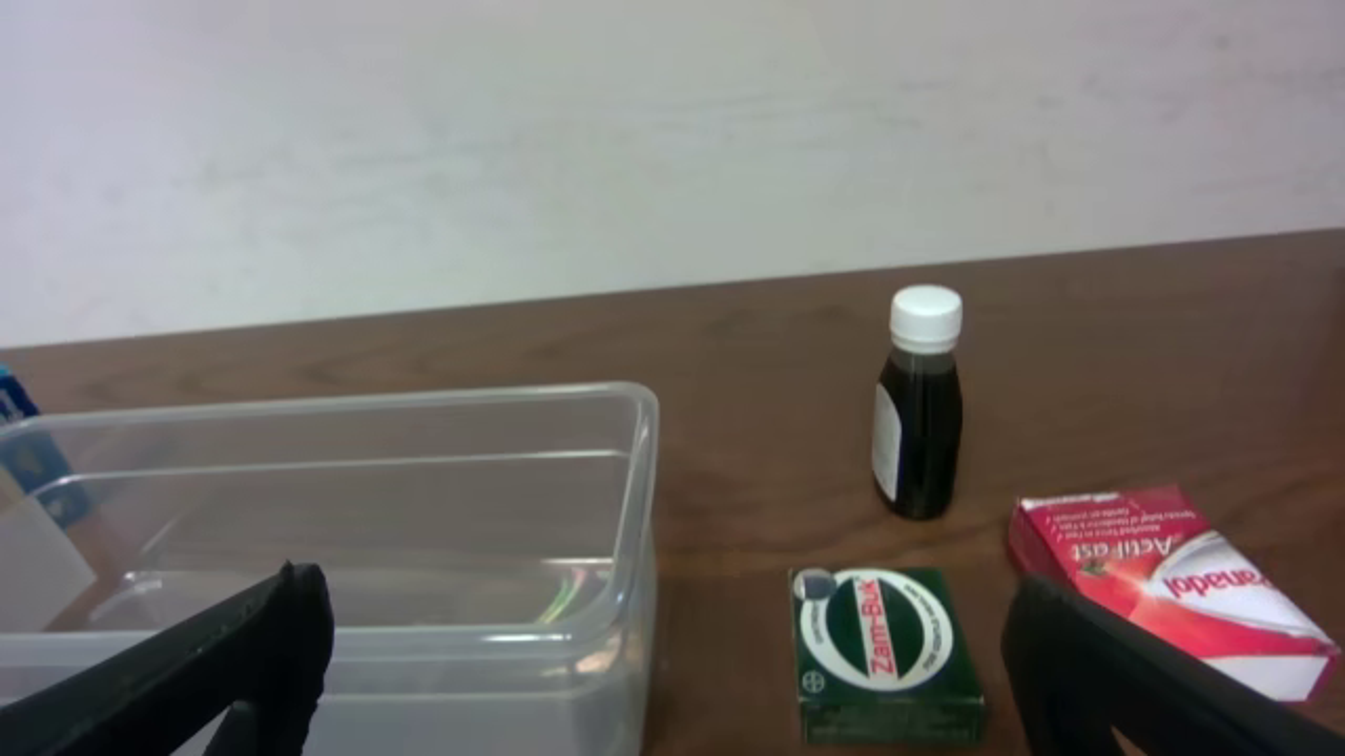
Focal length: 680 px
Which is closer: the bottle, the green box near (883, 645)? Reply in plain English.

The green box is closer to the camera.

Please report the distance between the lens and the container. In inches, please. Reply in plain English.

I'd say 13.3in.

Width of the bottle please. In inches, please. Reply in plain English.

Around 1.5in across.

From where this photo was taken, how far away is the red box near (1173, 589), in inches? Reply in plain English.

Close to 9.8in.

